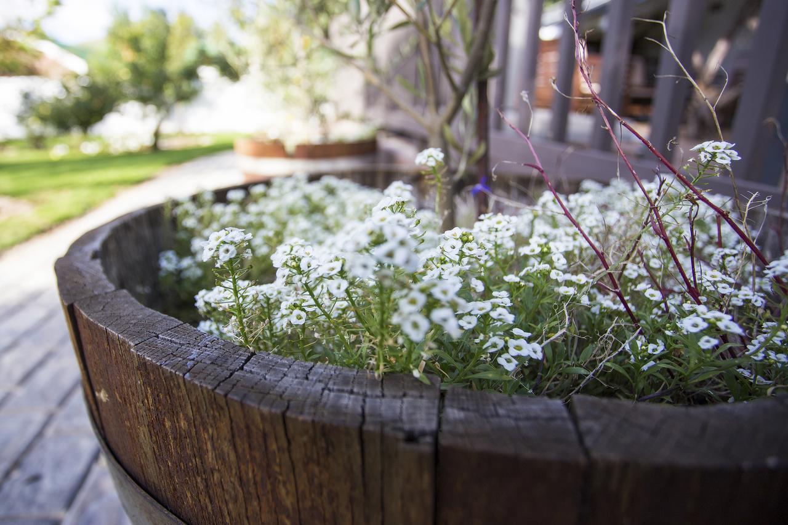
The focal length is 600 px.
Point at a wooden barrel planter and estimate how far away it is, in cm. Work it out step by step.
Location: (301, 156)
Opposite edges: (238, 159), (377, 151)
Size in the image = sqrt((377 - 238)^2 + (159 - 151)^2) = 139 px
Actual size: about 69.1 cm
Depth = focal length * actual size / size in the image = 600 * 69.1 / 139 = 298.3 cm
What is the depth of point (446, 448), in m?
0.814
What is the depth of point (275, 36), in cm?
360.4
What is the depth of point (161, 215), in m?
1.777
